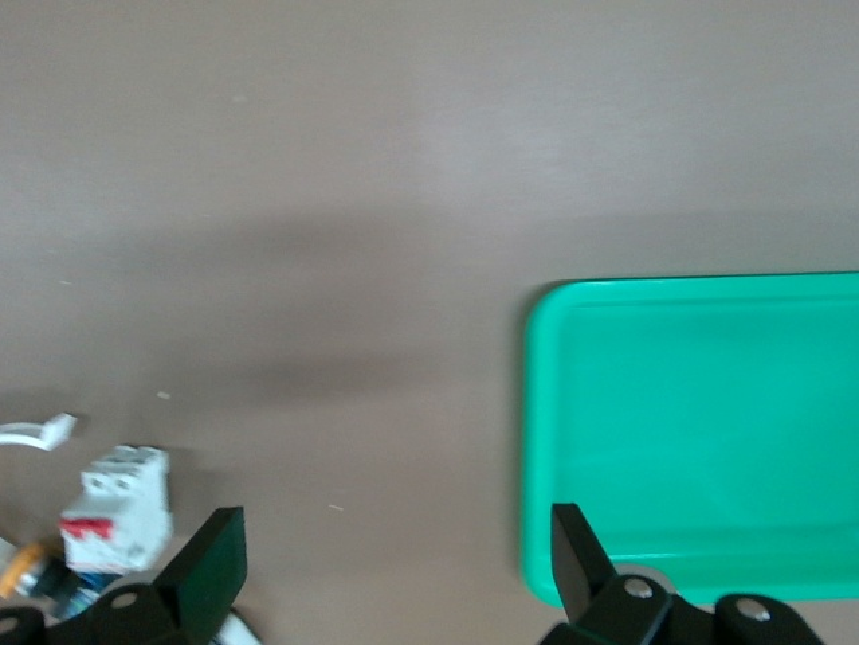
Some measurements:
Operator: Measure how far the green tray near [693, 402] is from the gripper's fingertips. (Unit: centimeters) Roughly is fine.
Robot: It's 31 centimetres.
